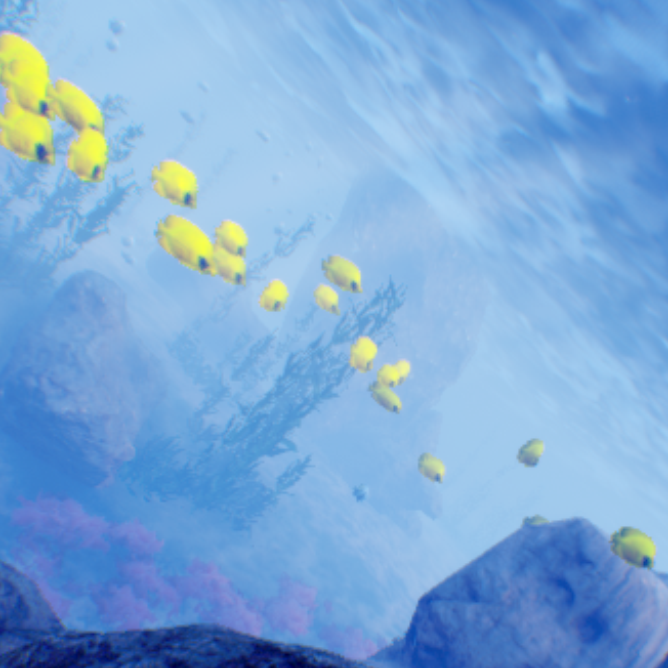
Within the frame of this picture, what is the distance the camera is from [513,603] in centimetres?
920

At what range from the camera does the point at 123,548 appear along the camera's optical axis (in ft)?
50.4

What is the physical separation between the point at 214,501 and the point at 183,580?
13.2 ft

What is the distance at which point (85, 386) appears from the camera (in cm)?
1588

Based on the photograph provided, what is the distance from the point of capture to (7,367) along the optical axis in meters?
16.4

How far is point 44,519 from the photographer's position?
14280 mm

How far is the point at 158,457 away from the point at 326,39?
17285mm

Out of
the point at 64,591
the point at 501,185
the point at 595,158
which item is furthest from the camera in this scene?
the point at 501,185

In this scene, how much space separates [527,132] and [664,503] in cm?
3476

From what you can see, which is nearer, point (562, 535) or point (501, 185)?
point (562, 535)

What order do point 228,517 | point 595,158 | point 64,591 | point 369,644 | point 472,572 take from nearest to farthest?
point 472,572 → point 64,591 → point 595,158 → point 369,644 → point 228,517

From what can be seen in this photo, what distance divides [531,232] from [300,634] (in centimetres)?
1586

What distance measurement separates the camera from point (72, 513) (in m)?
14.8

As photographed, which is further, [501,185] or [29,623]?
[501,185]

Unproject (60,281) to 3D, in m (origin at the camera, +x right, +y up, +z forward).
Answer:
(-8.98, 1.45, 23.31)

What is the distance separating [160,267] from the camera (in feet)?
119

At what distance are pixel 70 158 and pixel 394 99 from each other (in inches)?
774

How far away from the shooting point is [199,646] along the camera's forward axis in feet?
10.5

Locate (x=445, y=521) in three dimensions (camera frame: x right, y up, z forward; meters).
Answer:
(8.63, -14.56, 48.13)

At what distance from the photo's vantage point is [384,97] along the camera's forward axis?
26.8 meters

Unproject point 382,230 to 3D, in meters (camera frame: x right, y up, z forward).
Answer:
(2.54, 4.81, 34.12)

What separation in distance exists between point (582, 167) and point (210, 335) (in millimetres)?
20918

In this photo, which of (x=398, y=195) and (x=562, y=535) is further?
(x=398, y=195)
